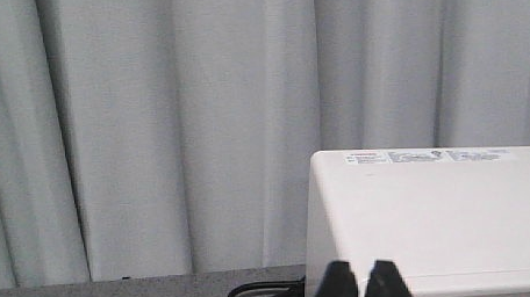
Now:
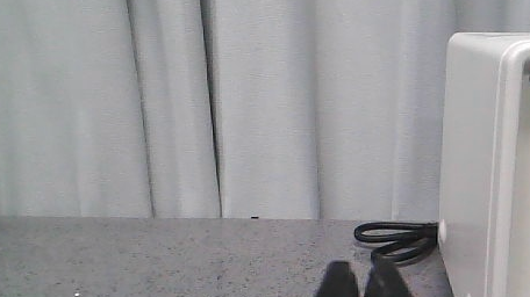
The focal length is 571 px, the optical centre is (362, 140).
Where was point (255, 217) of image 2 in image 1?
[126, 277]
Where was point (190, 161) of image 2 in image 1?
[51, 231]
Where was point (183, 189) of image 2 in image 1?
[46, 257]
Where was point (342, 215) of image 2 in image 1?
[214, 262]
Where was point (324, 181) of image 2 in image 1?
[196, 233]
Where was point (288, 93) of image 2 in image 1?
[155, 162]
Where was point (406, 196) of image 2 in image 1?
[276, 245]
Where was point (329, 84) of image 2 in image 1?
[197, 145]
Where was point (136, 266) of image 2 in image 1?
out of view
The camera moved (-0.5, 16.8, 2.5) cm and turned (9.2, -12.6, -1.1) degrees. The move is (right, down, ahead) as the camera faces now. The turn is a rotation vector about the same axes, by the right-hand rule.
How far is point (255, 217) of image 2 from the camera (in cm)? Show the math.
In image 1: (126, 277)
Lens distortion: small
With the camera's turn undone = (126, 277) rotated by (-9.2, 12.6, 1.1) degrees = (252, 363)
Disparity in y = 363 - 217 = 146 px
Pixels from centre = 363 - 140 = 223 px
Depth = (focal length · move down - pixels from centre · move ahead) / disparity = (571 · 16.8 - 223 · 2.5) / 146 = (9592.8 - 557.5) / 146 = 9035.3 / 146 = 61.9 cm
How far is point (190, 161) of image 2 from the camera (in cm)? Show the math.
In image 1: (51, 231)
Lens distortion: small
With the camera's turn undone = (51, 231) rotated by (-9.2, 12.6, 1.1) degrees = (188, 311)
Disparity in y = 311 - 161 = 150 px
Pixels from centre = 311 - 140 = 171 px
Depth = (focal length · move down - pixels from centre · move ahead) / disparity = (571 · 16.8 - 171 · 2.5) / 150 = (9592.8 - 427.5) / 150 = 9165.3 / 150 = 61.1 cm
